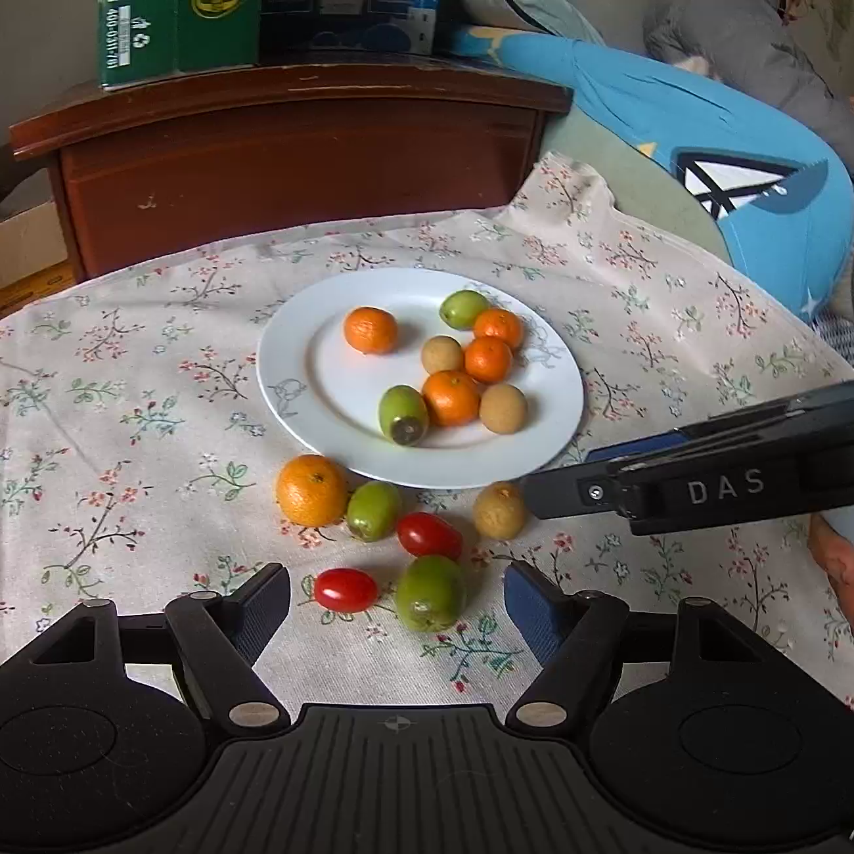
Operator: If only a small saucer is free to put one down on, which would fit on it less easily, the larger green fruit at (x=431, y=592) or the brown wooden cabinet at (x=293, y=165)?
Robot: The brown wooden cabinet
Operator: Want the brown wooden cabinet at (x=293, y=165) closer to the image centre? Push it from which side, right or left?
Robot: Left
